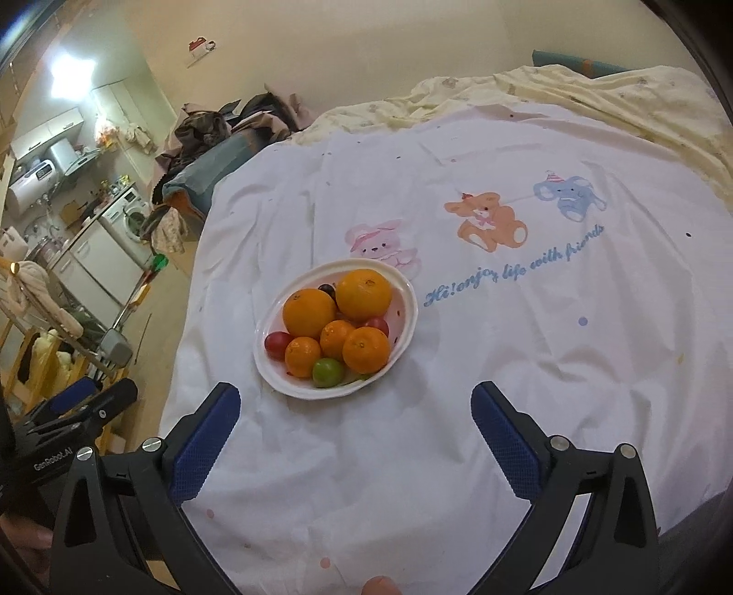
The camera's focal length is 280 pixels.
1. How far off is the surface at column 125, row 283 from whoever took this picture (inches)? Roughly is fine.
Maybe 77 in.
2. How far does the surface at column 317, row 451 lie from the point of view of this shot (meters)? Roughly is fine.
Its depth is about 0.24 m.
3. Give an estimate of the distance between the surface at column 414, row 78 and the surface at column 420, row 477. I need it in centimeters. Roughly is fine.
173 cm or so.
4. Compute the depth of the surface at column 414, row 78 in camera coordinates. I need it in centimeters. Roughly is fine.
Roughly 118 cm from the viewpoint.
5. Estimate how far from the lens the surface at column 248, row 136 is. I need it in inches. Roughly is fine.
31 in, roughly.
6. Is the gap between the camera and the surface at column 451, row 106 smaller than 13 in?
No
